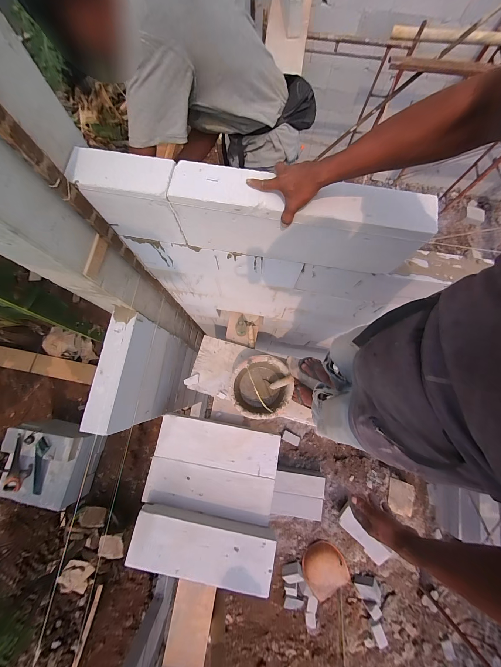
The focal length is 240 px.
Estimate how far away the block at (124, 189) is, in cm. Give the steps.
Opposite edges: (73, 149), (184, 244)
Physical size ≈ 39.3 cm
Apparent size = √((184 − 73)² + (244 − 149)²) = 146 px
Depth = focal length × physical size ÷ apparent size = 240 × 39.3 ÷ 146 = 64.6 cm
